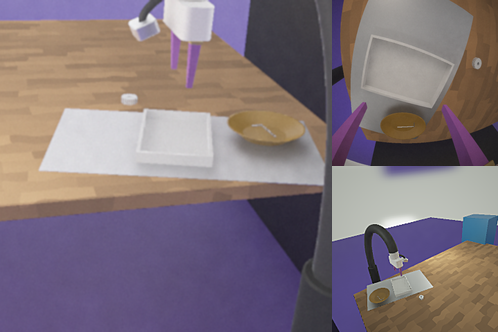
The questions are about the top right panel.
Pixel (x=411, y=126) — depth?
About 28 cm.
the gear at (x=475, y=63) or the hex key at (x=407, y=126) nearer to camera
the gear
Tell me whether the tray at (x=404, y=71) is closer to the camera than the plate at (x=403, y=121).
Yes.
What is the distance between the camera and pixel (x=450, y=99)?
I'd say 26 cm.
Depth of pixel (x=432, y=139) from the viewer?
That's 34 cm.
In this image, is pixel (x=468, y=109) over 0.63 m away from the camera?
No.
